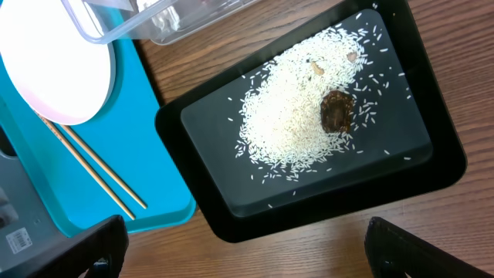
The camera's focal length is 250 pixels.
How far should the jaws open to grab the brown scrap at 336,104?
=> 3.0 centimeters
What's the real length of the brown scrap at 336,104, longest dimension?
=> 4.4 centimeters
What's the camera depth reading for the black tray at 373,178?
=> 27.4 centimeters
